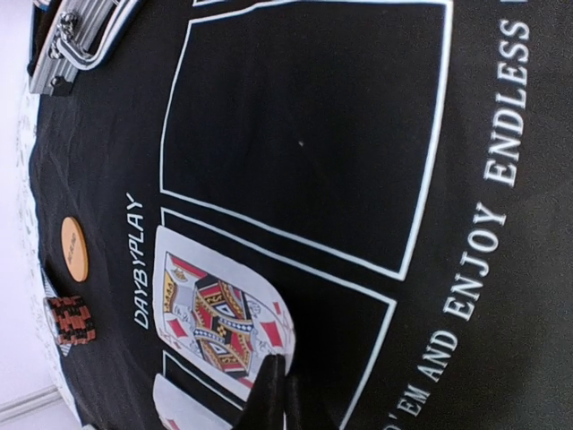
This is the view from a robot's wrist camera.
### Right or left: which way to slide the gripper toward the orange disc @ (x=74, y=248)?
Horizontally, the orange disc @ (x=74, y=248) is offset from the gripper to the left.

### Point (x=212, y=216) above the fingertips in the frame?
Yes.

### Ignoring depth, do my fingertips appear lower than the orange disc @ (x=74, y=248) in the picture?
Yes.

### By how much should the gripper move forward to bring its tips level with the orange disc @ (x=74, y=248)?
For the fingertips to be even with the orange disc @ (x=74, y=248), the arm must advance 0.09 m.

